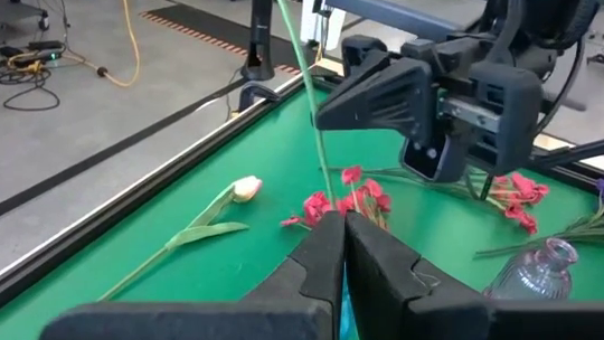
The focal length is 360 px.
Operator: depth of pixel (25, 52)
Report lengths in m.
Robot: Looks like 2.48 m.
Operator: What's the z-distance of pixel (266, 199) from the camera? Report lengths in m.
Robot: I'd estimate 0.53 m.
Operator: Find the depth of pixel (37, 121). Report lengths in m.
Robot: Depth: 1.98 m.
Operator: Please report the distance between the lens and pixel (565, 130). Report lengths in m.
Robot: Depth: 2.56 m.
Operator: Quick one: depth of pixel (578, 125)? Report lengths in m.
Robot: Estimated at 2.65 m.
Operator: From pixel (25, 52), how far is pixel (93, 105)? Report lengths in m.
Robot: 0.85 m or so.
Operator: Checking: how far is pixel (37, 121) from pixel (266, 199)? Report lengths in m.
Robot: Best guess: 2.03 m.
